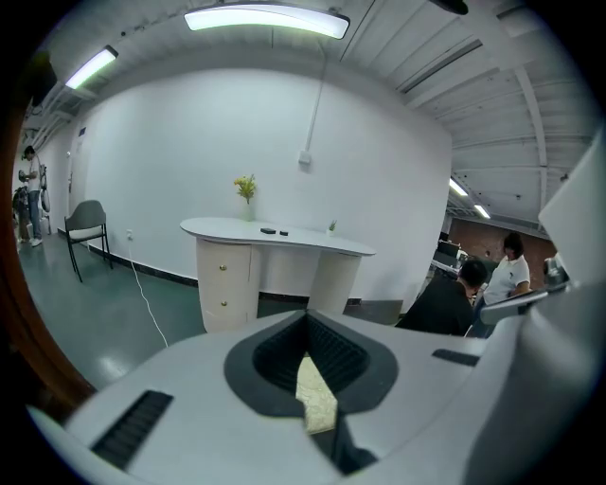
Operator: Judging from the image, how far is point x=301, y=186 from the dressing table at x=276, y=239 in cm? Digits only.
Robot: 59.8
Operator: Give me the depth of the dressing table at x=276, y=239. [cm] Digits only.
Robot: 66.8
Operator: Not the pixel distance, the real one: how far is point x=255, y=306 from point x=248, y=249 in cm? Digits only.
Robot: 43.3
